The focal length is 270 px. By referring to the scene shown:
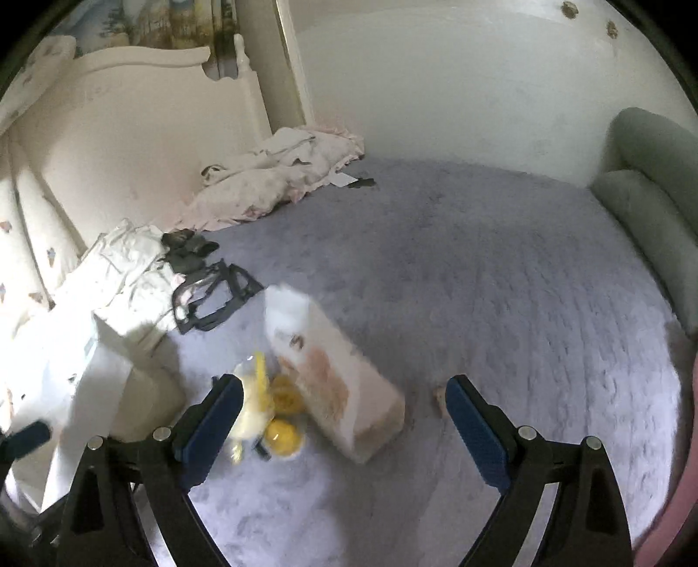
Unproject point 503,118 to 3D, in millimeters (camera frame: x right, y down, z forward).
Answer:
(522, -608, 620)

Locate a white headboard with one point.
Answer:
(145,118)

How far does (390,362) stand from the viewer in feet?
0.99

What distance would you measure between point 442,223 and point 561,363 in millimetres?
356

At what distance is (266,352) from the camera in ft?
1.12

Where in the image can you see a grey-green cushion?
(645, 209)

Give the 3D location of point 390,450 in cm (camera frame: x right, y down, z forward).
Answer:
(4.3, 14.2, 22.8)

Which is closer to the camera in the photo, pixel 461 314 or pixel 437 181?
pixel 461 314

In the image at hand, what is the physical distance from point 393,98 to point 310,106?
347 millimetres

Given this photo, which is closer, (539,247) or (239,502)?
(239,502)

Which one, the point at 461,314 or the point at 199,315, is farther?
the point at 199,315

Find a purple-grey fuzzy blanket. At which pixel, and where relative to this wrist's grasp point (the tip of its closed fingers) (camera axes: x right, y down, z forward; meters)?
[480, 283], offset (0.199, -0.064, 0.235)

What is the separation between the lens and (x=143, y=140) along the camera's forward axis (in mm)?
513

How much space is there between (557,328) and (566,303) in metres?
0.06

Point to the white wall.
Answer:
(458, 82)

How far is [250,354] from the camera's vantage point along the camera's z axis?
34.3 cm

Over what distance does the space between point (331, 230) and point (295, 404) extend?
383 mm

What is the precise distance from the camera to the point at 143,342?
1.220 ft

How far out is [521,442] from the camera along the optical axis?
0.06 meters

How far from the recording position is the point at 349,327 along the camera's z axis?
349mm

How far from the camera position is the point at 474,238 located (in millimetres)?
451
